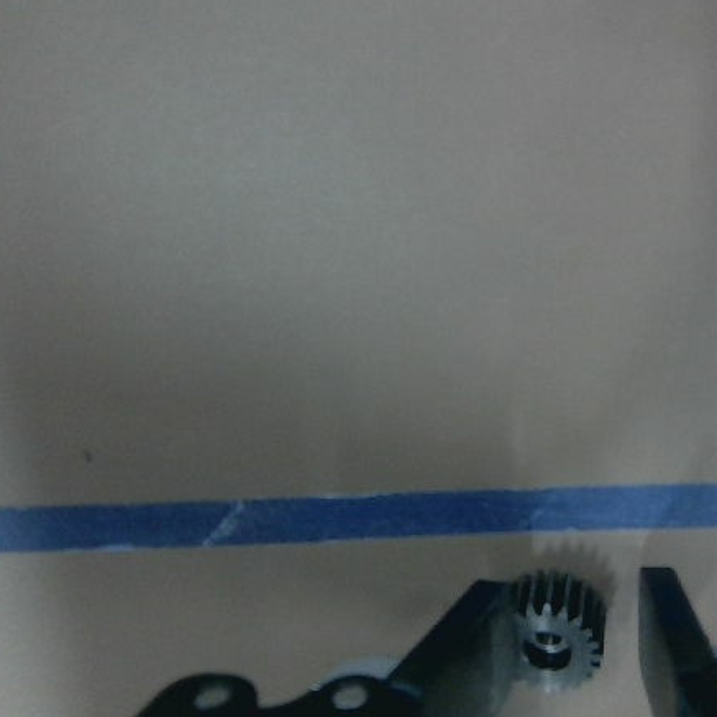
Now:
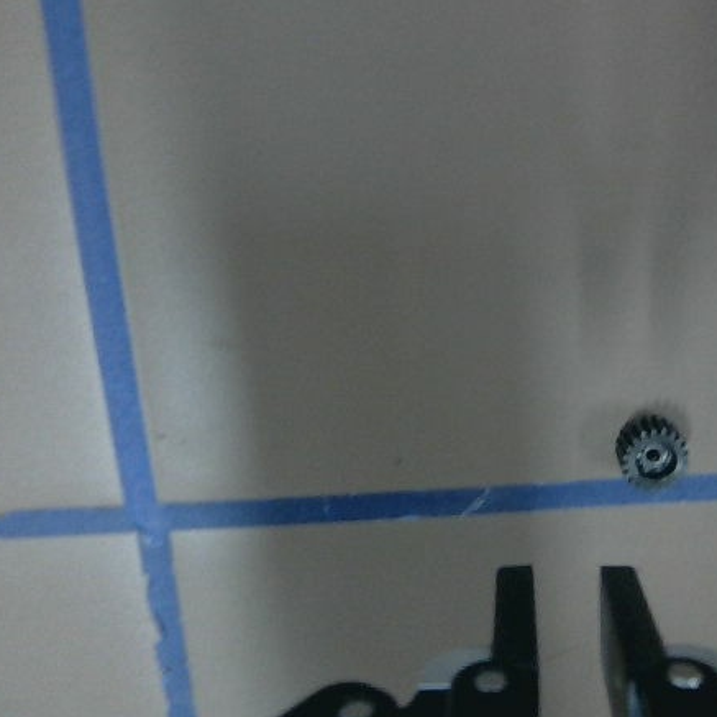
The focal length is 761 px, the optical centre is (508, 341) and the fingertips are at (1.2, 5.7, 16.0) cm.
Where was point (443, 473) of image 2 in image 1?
[165, 479]
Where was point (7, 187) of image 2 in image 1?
out of view
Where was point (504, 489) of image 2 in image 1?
[268, 506]
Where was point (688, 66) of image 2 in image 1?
out of view
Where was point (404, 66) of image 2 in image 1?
out of view
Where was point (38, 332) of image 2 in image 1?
out of view
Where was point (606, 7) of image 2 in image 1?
out of view
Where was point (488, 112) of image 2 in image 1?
out of view
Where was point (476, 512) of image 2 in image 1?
[227, 542]
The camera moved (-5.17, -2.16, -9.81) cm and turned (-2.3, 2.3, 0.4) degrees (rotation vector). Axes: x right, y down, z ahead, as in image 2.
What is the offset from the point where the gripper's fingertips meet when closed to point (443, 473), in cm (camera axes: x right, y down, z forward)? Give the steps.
Same point in image 1: (165, 479)
Lens distortion: small
Corrected for the turn = (165, 479) rotated by (2.3, -2.3, -0.4) degrees = (131, 453)
Shift in x = 131 − 443 = -312 px
Pixels from centre = 131 − 508 = -377 px
Depth = (focal length × move right − pixels from centre × move ahead) / shift = (761 × (-5.17) − (-377) × (-9.81)) / (-312) = (-3934.37 − 3698.37) / (-312) = -7632.74 / (-312) = 24.5 cm
Right of the camera = (x − centre x) × depth / focal length = (443 − 508) × 24.5 / 761 = -2.1 cm
Down from the camera = (y − centre y) × depth / focal length = (473 − 341) × 24.5 / 761 = 4.2 cm
Offset = (right, down, depth) − fingertips = (-2.1, 4.2, 24.5) − (1.2, 5.7, 16.0) = (-3.3, -1.5, 8.5) cm
Would closing now pinch that exact spot? no
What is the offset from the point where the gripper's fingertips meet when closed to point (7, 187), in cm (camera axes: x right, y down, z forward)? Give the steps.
Same point in image 1: out of view, so can't triangulate
Depth ≈ 20.7 cm
Right of the camera = (x − centre x) × depth / focal length = (7 − 508) × 20.7 / 761 = -13.6 cm
Down from the camera = (y − centre y) × depth / focal length = (187 − 341) × 20.7 / 761 = -4.2 cm
Offset = (right, down, depth) − fingertips = (-13.6, -4.2, 20.7) − (1.2, 5.7, 16.0) = (-14.8, -9.9, 4.7) cm
Would closing now pinch that exact spot? no
